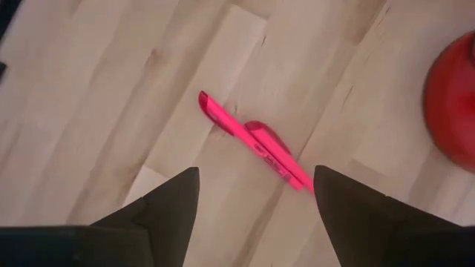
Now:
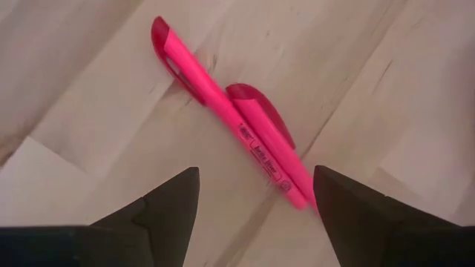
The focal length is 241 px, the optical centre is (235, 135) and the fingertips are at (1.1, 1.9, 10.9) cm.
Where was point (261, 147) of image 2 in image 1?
[269, 156]
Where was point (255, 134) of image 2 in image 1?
[265, 149]
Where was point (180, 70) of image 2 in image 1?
[217, 118]
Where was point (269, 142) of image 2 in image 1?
[274, 152]
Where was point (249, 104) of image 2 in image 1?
[259, 132]
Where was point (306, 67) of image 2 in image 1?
[293, 102]
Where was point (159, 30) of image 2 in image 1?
[202, 99]
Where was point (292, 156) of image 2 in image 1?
[289, 159]
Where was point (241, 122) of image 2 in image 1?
[255, 142]
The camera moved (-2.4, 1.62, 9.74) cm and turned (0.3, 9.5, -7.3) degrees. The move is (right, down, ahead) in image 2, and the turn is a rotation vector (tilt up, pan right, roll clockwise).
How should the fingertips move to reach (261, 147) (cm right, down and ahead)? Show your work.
Match in image 1: (269, 156)
Lens distortion: small
Corrected for the turn = (269, 156) rotated by (-0.3, -9.5, 7.3) degrees = (226, 159)
Parallax in x = 226 - 261 = -35 px
Pixels from centre = 226 - 235 = -9 px
Depth = (focal length * move right - pixels from centre * move ahead) / parallax = (241 * (-2.4) - (-9) * 9.74) / (-35) = (-578.4 - (-87.66)) / (-35) = -490.74 / (-35) = 14.0 cm
Right of the camera = (x - centre x) * depth / focal length = (261 - 235) * 14.0 / 241 = 1.5 cm
Down from the camera = (y - centre y) * depth / focal length = (147 - 135) * 14.0 / 241 = 0.7 cm
From the fingertips = (right, down, depth) - fingertips = (1.5, 0.7, 14.0) - (1.1, 1.9, 10.9) = (0.4, -1.2, 3.1) cm
Between the fingers? no
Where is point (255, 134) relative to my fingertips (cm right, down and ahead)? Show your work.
Match in image 1: (265, 149)
Lens distortion: small
Corrected for the turn = (265, 149) rotated by (-0.3, -9.5, 7.3) degrees = (223, 151)
Parallax in x = 223 - 255 = -32 px
Pixels from centre = 223 - 235 = -12 px
Depth = (focal length * move right - pixels from centre * move ahead) / parallax = (241 * (-2.4) - (-12) * 9.74) / (-32) = (-578.4 - (-116.88)) / (-32) = -461.52 / (-32) = 14.4 cm
Right of the camera = (x - centre x) * depth / focal length = (255 - 235) * 14.4 / 241 = 1.2 cm
Down from the camera = (y - centre y) * depth / focal length = (134 - 135) * 14.4 / 241 = -0.1 cm
From the fingertips = (right, down, depth) - fingertips = (1.2, -0.1, 14.4) - (1.1, 1.9, 10.9) = (0.1, -2.0, 3.5) cm
Between the fingers? no
